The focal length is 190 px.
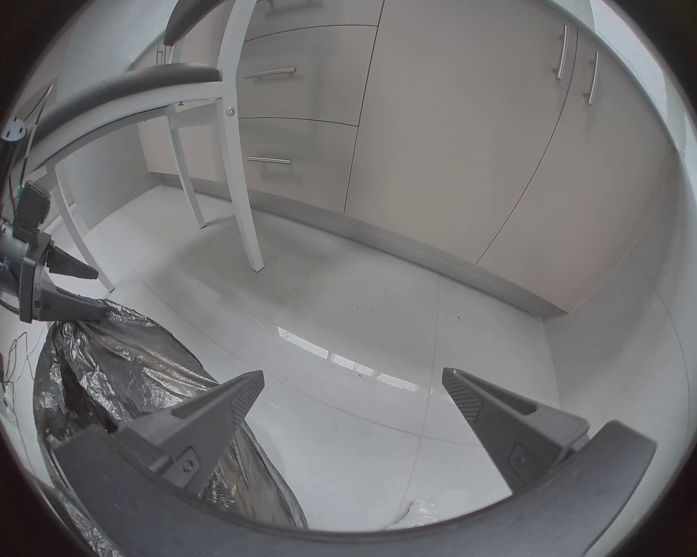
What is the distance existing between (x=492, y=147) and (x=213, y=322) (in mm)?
670

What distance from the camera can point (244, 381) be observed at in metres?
0.067

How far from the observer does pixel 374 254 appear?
0.577 metres

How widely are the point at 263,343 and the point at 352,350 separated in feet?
0.580

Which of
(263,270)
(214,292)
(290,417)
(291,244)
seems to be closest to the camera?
(290,417)

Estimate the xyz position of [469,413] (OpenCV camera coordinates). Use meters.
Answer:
(0.053, 0.059, 0.063)

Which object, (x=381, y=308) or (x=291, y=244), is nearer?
(x=381, y=308)

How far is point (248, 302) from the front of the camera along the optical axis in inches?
15.48

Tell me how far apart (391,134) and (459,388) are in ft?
1.409

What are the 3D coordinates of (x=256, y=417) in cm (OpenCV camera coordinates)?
(-15.4, 23.0, 24.9)

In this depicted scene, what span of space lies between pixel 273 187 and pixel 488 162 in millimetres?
551

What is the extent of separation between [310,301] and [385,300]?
0.182 m

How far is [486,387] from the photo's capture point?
6.0cm

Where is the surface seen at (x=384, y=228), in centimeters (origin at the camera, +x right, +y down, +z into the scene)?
(9.3, -13.1, 48.0)

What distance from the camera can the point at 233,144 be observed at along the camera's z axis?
0.239 meters

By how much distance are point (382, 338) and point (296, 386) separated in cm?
19.8

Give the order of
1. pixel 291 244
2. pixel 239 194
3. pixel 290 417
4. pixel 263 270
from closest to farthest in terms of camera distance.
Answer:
pixel 290 417 < pixel 239 194 < pixel 263 270 < pixel 291 244

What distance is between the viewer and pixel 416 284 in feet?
1.697

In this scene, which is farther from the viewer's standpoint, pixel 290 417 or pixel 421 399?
pixel 421 399

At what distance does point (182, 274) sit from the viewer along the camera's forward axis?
402 millimetres

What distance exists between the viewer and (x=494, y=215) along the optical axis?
345mm

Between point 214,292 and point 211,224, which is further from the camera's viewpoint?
point 211,224

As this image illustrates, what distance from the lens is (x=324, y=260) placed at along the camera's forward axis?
0.524 m
